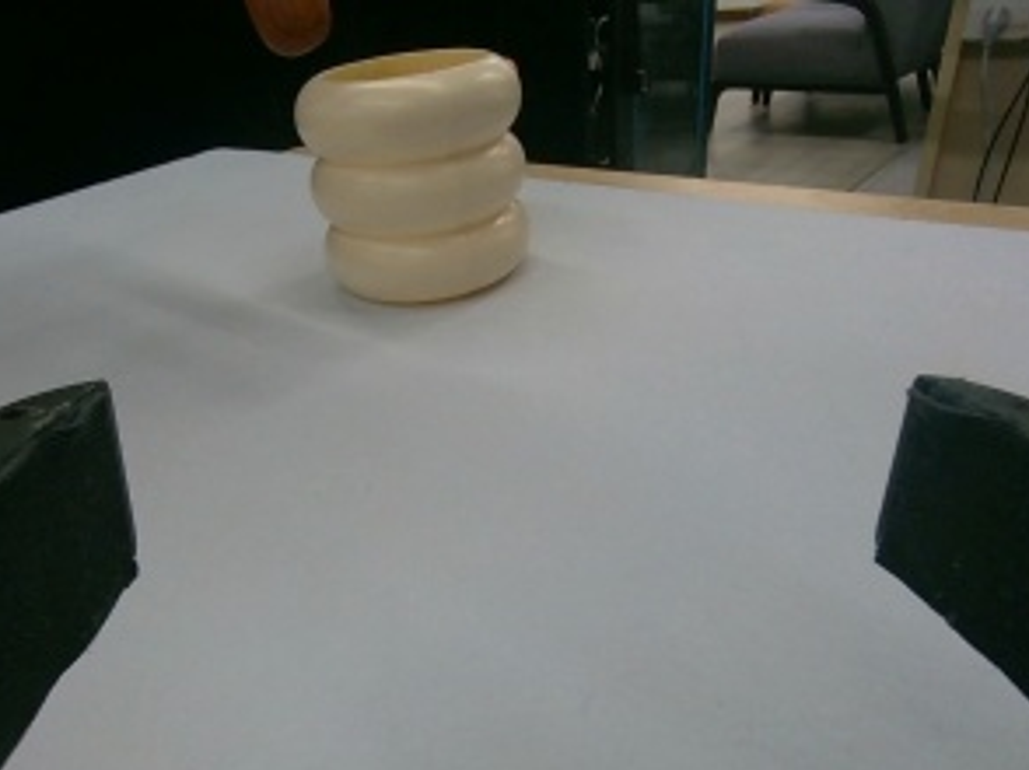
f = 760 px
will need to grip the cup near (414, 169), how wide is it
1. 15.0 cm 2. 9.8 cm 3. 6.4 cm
2
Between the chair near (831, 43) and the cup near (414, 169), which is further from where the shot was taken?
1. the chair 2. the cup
1
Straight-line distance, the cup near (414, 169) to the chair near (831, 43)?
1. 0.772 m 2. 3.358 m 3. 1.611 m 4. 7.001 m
2
